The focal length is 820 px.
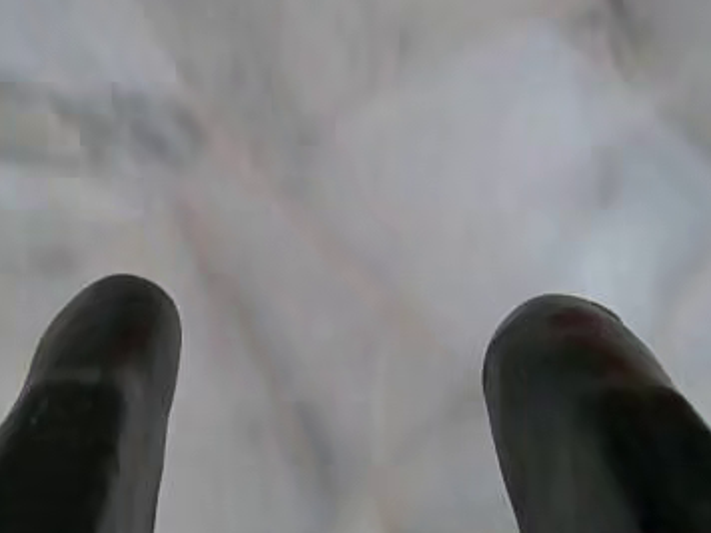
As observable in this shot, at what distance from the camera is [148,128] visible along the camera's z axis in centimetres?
70.3

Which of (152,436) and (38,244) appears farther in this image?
(38,244)

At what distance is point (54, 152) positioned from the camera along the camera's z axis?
0.689 metres

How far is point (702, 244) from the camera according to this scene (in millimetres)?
773

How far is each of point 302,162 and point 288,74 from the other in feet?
0.273

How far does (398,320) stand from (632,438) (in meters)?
0.626

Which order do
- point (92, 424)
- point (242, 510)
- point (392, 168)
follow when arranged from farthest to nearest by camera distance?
point (392, 168) > point (242, 510) > point (92, 424)

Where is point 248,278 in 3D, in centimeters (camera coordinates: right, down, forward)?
(-9.1, 1.1, 68.7)

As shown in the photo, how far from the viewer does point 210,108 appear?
2.347 ft

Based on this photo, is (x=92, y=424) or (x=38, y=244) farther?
(x=38, y=244)

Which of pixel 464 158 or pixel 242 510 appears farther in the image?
pixel 464 158

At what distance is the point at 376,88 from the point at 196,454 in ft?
1.174

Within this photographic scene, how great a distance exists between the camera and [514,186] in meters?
0.747

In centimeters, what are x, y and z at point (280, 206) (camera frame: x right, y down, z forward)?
(-6.6, -5.1, 70.5)

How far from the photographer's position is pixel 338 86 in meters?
0.739

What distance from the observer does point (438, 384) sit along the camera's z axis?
69.3 cm

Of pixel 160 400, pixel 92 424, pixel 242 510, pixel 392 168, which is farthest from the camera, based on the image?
pixel 392 168

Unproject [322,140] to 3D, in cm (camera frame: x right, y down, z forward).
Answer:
(-3.0, -11.0, 72.5)

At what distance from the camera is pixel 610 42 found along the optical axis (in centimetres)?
82.4

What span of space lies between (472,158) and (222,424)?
0.321m

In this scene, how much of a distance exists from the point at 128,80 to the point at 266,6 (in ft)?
0.469

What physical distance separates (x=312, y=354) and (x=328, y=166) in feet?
0.544

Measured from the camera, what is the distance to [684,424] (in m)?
0.075
